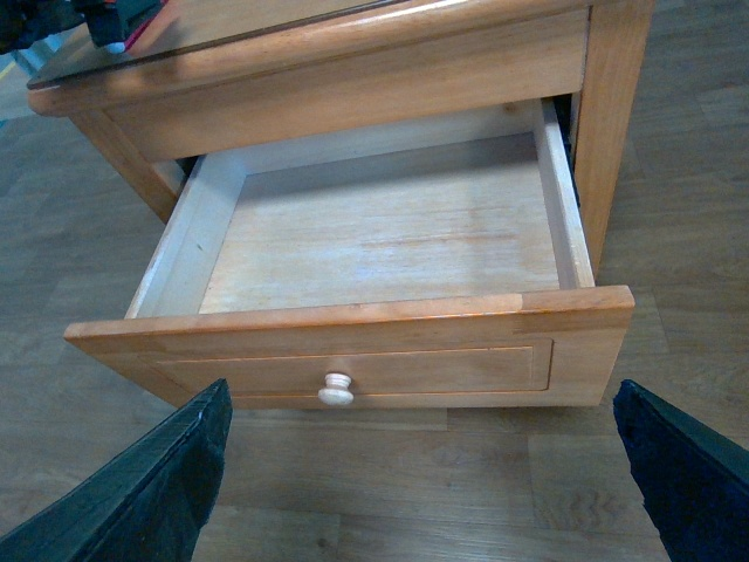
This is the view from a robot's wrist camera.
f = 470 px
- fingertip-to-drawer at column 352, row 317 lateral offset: 2.2 cm to the left
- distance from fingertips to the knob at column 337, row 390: 23.1 cm
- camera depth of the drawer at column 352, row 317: 27.5 cm
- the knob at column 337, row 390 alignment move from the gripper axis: 3.5 cm to the left, 15.5 cm down
